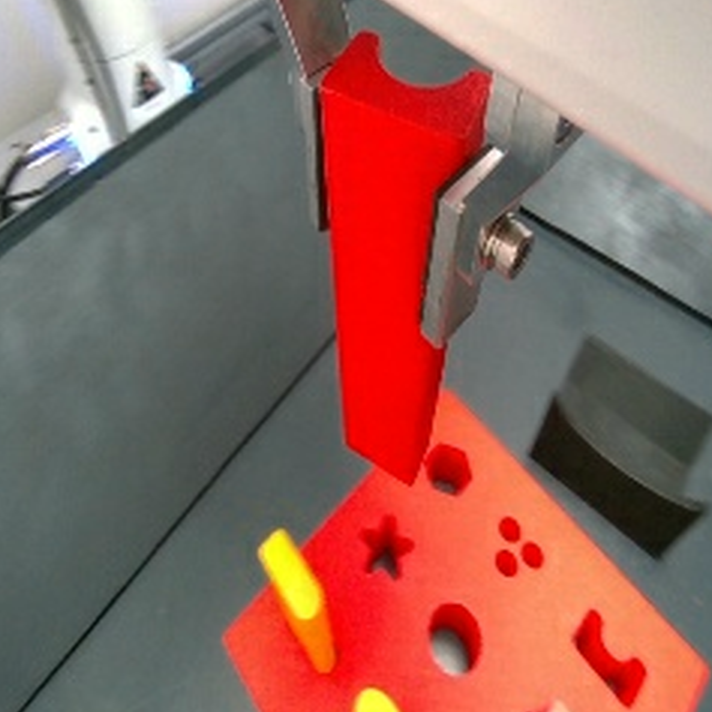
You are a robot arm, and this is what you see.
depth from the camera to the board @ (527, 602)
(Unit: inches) around 12.9 in
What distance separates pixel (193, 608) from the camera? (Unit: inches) around 15.0 in
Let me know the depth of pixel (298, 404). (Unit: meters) around 0.469 m
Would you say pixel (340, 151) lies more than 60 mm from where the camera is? yes
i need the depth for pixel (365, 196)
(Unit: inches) around 5.6 in
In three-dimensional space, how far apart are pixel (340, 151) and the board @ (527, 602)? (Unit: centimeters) around 28.6 cm
